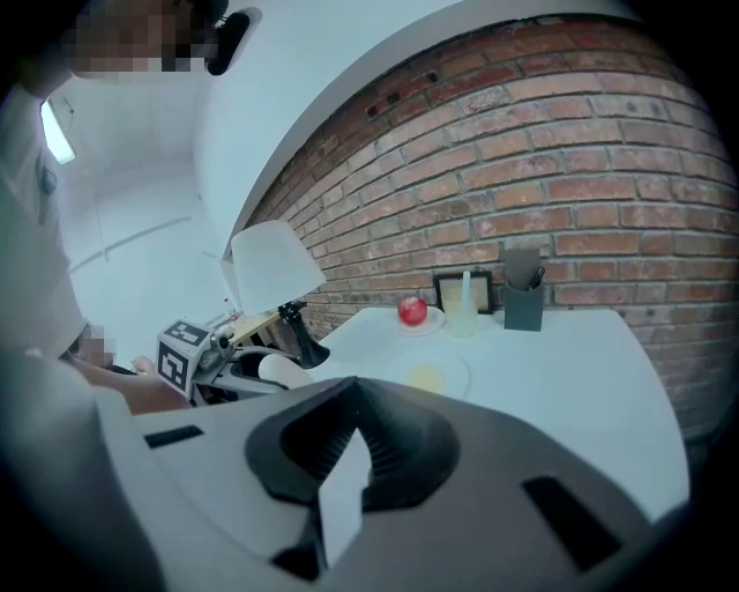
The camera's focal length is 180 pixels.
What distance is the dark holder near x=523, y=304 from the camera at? The dark holder near x=523, y=304 sits about 11.0 in away.
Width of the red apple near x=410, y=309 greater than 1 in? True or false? True.
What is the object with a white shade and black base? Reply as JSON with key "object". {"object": "lamp"}
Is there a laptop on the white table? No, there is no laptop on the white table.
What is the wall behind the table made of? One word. Brick
